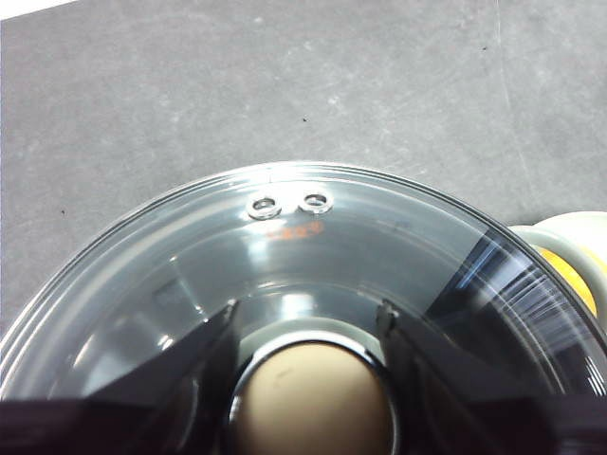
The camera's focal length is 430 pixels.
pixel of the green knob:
green knob not found
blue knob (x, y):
not visible
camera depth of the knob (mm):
96
